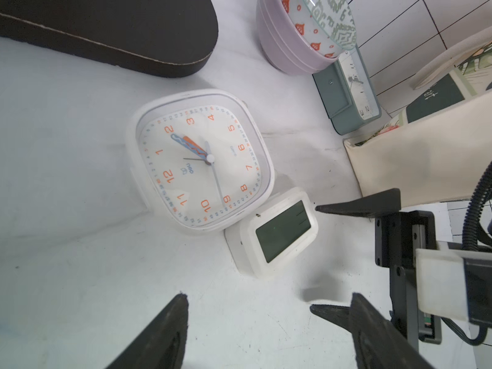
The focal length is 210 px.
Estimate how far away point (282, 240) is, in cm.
18.4
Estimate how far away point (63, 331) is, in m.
0.11
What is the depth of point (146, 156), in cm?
12.7
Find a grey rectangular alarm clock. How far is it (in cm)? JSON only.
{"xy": [343, 82], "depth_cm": 29.8}
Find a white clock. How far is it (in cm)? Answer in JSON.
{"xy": [203, 172], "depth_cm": 14.5}
